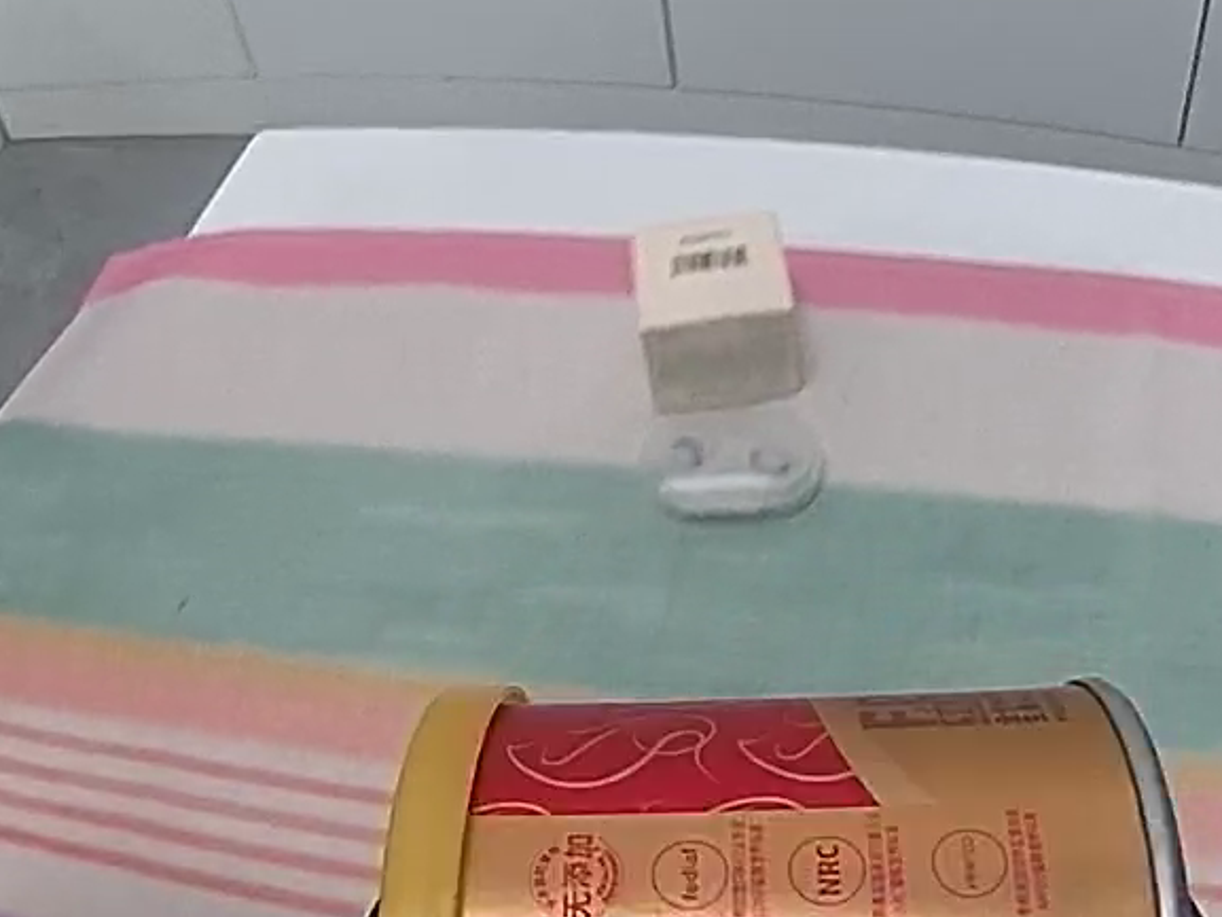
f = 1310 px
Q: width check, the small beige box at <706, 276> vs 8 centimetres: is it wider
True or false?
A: false
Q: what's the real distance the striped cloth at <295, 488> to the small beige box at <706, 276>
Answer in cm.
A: It's about 16 centimetres.
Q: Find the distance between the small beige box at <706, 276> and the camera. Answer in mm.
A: Close to 424 millimetres.
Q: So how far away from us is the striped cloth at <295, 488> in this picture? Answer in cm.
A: Roughly 44 centimetres.
